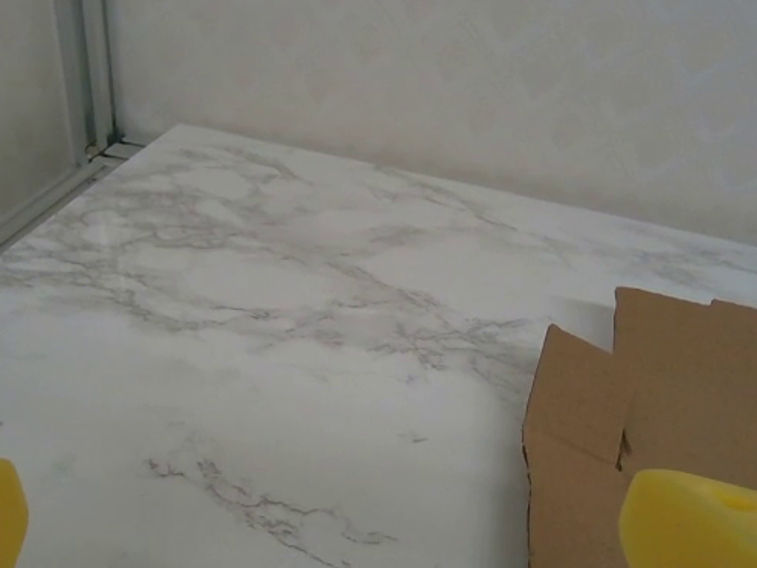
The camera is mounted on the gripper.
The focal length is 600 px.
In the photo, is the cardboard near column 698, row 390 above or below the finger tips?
above

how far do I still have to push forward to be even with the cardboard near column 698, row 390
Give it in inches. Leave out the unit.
6

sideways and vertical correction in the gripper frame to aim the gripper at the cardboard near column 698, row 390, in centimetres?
18 to the right / 10 down

